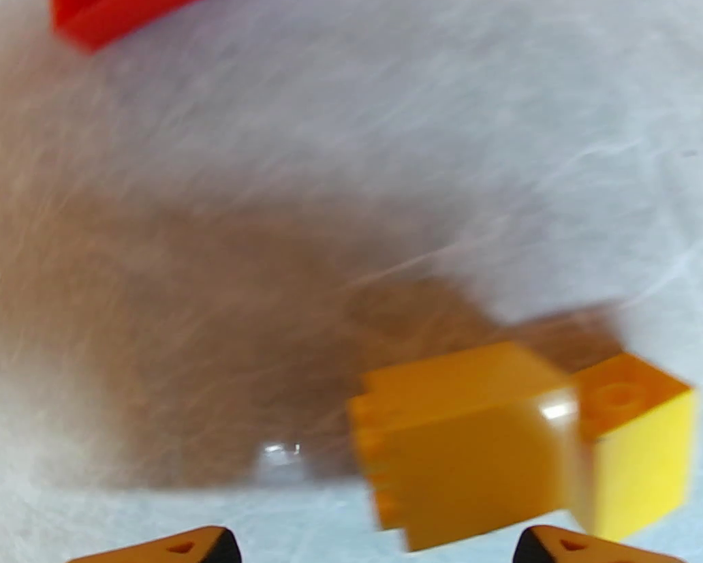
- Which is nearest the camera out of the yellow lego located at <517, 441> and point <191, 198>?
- The yellow lego located at <517, 441>.
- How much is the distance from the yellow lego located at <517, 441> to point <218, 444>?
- Approx. 7 centimeters.
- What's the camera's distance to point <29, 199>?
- Approx. 10 centimeters.
